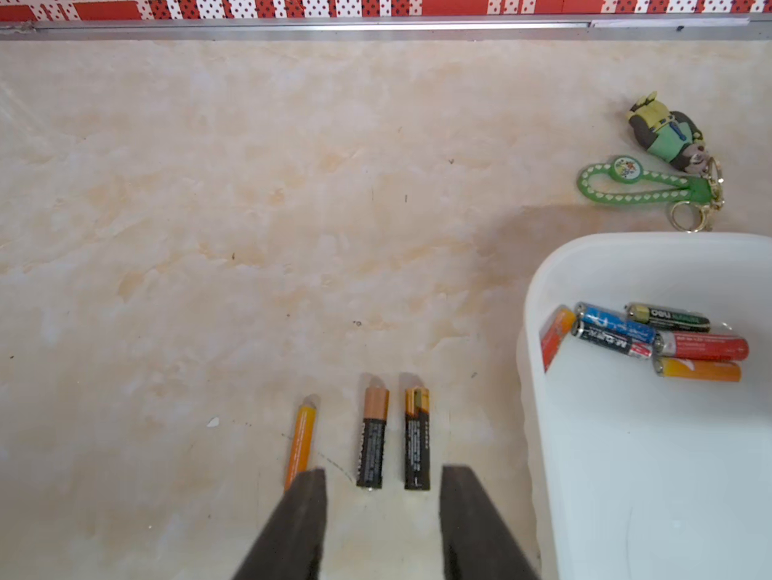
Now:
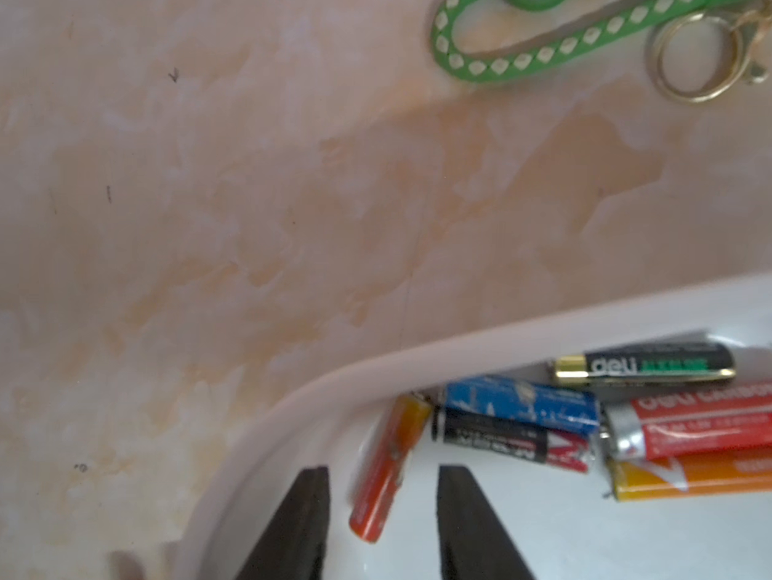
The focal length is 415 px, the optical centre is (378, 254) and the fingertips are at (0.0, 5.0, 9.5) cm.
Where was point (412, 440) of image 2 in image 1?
[567, 330]
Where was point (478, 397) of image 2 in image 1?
[600, 314]
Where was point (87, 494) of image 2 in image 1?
[357, 338]
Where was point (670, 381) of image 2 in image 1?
[684, 326]
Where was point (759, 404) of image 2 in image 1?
[722, 336]
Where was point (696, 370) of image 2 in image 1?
[695, 323]
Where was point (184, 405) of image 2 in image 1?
[430, 302]
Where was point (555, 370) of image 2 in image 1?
[634, 313]
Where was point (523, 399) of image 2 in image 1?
[620, 319]
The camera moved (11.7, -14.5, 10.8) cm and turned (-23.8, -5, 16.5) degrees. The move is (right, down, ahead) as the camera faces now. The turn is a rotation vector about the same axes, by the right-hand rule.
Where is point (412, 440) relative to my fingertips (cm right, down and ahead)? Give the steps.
Same point in image 1: (567, 330)
Lens distortion: small
Without the rotation = (567, 330) rotated by (23.8, 5, -16.5) degrees = (610, 88)
Parallax in y = 88 - 440 = -352 px
Pixels from centre = 88 - 254 = -166 px
Depth = (focal length * move down - pixels from centre * move ahead) / parallax = (415 * (-14.5) - (-166) * 10.8) / (-352) = (-6017.5 - (-1792.8)) / (-352) = -4224.7 / (-352) = 12.0 cm
Right of the camera ~ 1.0 cm
Down from the camera ~ 5.0 cm
From the fingertips = (right, down, depth) - fingertips = (1.0, 5.0, 12.0) - (0.0, 5.0, 9.5) = (1.0, 0.0, 2.5) cm
Between the fingers? no
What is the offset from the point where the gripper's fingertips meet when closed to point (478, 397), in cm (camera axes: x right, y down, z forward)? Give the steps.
Same point in image 1: (600, 314)
Lens distortion: small
Without the rotation = (600, 314) rotated by (23.8, 5, -16.5) degrees = (647, 58)
Parallax in y = 58 - 397 = -339 px
Pixels from centre = 58 - 254 = -196 px
Depth = (focal length * move down - pixels from centre * move ahead) / parallax = (415 * (-14.5) - (-196) * 10.8) / (-339) = (-6017.5 - (-2116.8)) / (-339) = -3900.7 / (-339) = 11.5 cm
Right of the camera ~ 2.8 cm
Down from the camera ~ 3.7 cm
From the fingertips = (right, down, depth) - fingertips = (2.8, 3.7, 11.5) - (0.0, 5.0, 9.5) = (2.8, -1.3, 2.0) cm
Between the fingers? no
